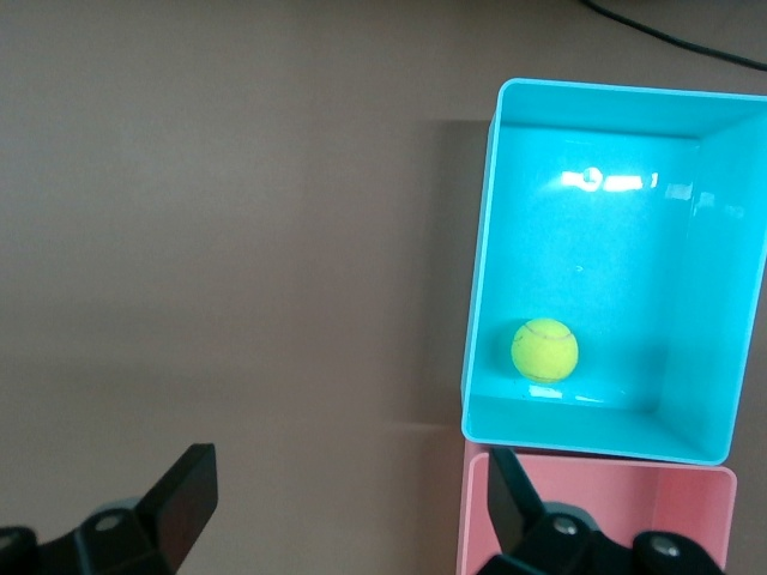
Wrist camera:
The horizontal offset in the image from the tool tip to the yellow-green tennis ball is 16.7cm right.
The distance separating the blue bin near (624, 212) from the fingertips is 43.4cm.
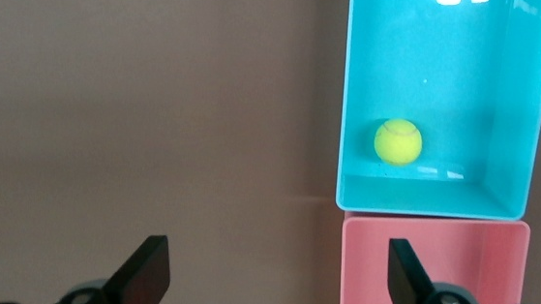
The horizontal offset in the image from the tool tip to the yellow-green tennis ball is 13.6cm right.
